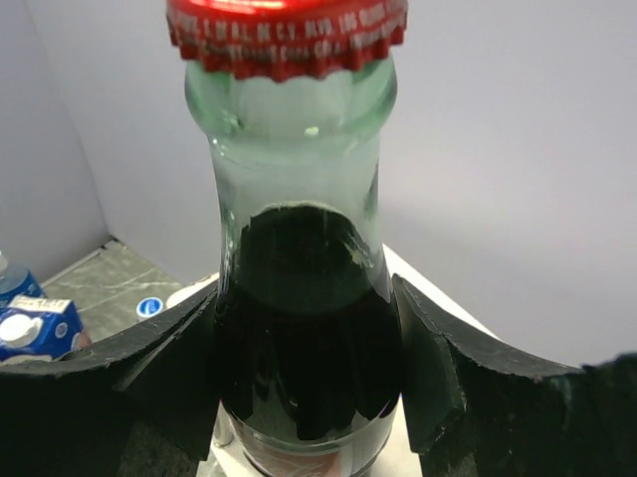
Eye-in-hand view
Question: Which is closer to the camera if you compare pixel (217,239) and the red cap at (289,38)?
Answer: That would be the red cap at (289,38).

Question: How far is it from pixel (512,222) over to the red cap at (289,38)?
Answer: Best guess: 328 mm.

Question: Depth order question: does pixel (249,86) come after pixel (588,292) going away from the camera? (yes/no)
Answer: No.

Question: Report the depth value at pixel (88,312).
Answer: Depth: 689 mm.

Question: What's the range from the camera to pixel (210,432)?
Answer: Looks like 119 mm.

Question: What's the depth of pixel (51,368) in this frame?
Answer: That's 61 mm.

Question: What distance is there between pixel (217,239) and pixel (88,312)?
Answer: Looks like 286 mm.

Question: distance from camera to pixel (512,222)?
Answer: The depth is 342 mm.

